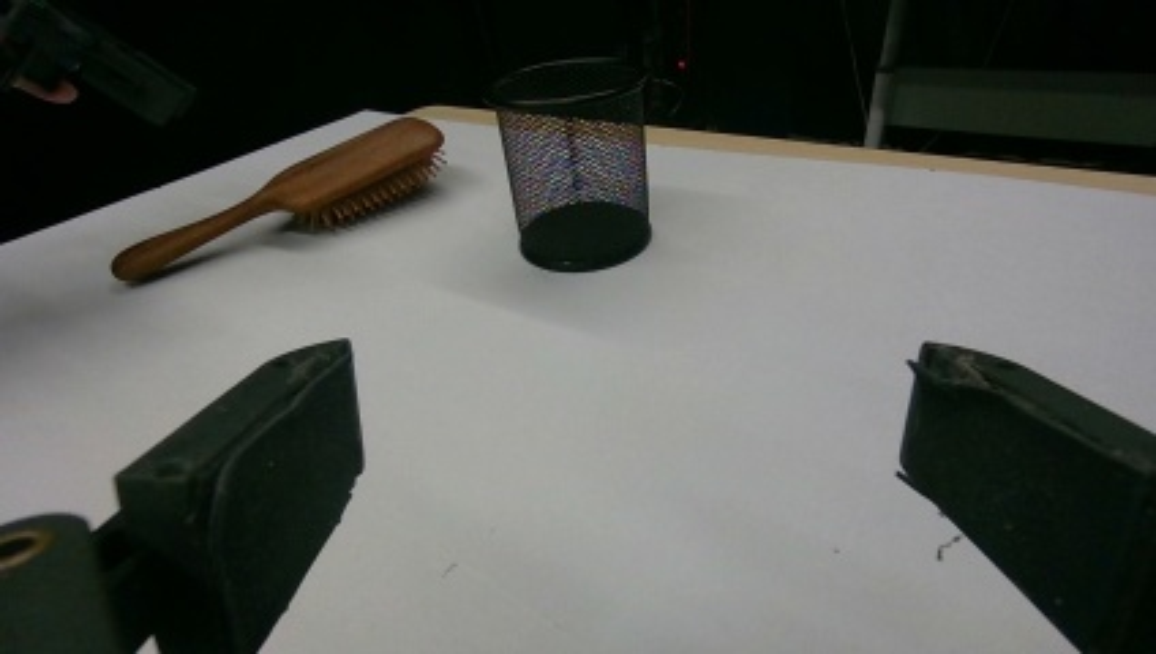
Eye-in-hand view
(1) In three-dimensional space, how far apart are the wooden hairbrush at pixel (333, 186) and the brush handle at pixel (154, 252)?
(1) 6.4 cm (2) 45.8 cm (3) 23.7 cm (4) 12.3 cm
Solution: (4)
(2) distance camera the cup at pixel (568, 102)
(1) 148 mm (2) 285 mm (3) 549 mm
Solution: (2)
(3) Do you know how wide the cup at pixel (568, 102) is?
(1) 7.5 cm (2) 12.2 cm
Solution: (1)
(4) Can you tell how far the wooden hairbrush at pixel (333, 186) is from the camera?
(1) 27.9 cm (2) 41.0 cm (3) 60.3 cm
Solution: (2)
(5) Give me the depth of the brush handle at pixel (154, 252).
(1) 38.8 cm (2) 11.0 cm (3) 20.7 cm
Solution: (1)
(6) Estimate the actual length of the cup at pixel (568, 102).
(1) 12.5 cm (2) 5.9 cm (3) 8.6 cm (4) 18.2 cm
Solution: (1)
